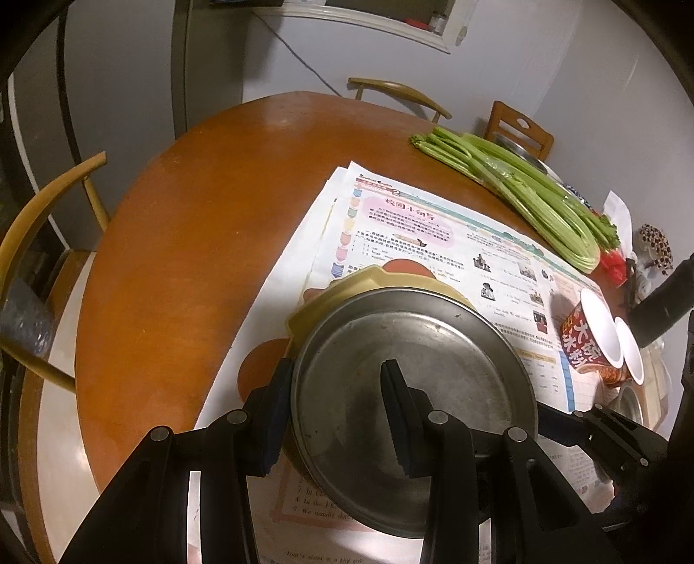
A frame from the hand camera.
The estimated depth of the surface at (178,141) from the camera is 28.6 cm.
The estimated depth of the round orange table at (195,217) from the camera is 21.5 cm.
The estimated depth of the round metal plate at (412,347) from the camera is 15.4 cm.
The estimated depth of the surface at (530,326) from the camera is 23.3 cm.
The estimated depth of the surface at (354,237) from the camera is 24.1 cm.
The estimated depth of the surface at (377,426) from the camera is 12.1 cm.
